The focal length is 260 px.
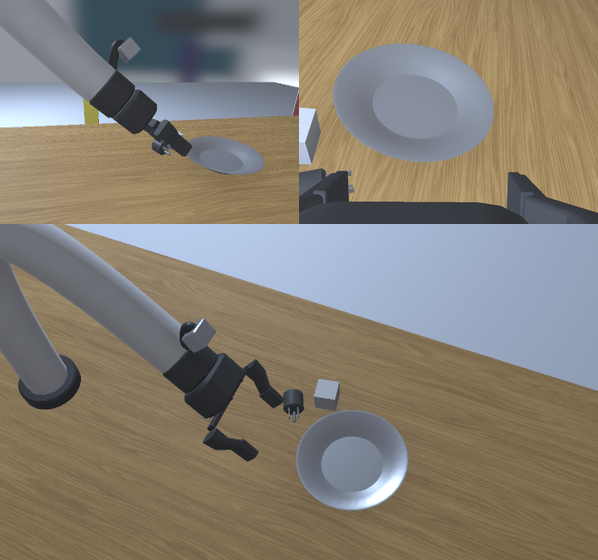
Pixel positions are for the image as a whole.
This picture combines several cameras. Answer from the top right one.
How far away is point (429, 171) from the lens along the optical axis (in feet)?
0.727

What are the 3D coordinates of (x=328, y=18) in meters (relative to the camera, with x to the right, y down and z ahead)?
(-0.147, -0.115, 0.325)

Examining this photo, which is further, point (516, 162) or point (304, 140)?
point (516, 162)

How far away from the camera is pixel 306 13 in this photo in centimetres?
32.1

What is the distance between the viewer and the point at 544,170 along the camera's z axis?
25.1 cm

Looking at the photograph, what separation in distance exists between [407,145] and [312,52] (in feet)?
0.507

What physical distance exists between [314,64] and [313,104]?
54mm

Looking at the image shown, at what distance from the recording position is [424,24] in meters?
0.366

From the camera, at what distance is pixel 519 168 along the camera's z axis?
245mm

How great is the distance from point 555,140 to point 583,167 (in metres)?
0.036

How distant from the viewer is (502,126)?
275 mm

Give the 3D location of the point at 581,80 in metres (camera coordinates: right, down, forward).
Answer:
(0.185, -0.044, 0.367)

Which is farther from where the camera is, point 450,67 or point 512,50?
point 512,50

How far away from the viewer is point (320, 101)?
0.242 meters

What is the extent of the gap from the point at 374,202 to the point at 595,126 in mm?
309

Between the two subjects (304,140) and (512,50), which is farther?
(512,50)

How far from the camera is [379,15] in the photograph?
35.5cm

